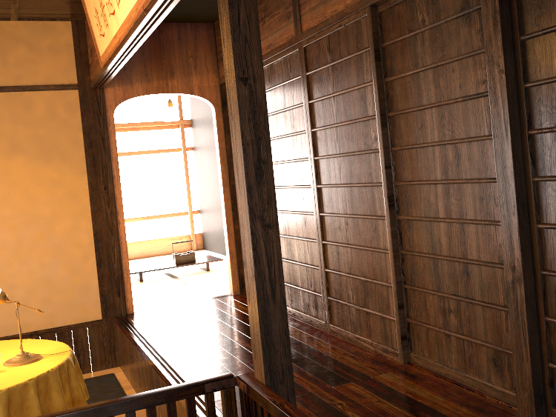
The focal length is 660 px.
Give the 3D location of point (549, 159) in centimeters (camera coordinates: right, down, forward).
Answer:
(108, -19, 254)

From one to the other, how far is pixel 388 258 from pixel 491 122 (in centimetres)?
114

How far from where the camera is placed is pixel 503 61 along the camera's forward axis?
262 centimetres

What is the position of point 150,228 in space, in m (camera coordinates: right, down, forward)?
(-2.74, 0.43, 14.43)

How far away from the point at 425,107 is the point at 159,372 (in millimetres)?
2287

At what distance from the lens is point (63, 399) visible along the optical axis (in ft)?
11.3

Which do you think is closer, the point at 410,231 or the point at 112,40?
the point at 410,231

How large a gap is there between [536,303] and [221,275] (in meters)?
5.23

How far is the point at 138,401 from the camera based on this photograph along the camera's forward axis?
206 centimetres

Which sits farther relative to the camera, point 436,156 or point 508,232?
point 436,156

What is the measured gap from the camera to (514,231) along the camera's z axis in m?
2.68

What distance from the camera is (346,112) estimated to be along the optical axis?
3982 millimetres

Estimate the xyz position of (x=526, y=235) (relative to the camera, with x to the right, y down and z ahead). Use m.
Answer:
(1.03, 0.11, 2.67)

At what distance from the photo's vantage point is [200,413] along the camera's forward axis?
328 centimetres

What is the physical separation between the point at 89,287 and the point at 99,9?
8.17 feet

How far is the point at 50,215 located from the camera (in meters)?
5.69

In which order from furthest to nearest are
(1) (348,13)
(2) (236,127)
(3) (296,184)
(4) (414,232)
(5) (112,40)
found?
(3) (296,184) → (5) (112,40) → (1) (348,13) → (4) (414,232) → (2) (236,127)

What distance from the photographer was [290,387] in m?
2.29

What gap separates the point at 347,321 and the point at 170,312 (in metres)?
2.06

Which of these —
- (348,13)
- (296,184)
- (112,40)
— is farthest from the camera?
(296,184)

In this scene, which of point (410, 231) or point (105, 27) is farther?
point (105, 27)

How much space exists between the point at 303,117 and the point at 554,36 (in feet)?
7.58

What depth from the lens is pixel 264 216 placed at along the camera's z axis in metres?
2.25
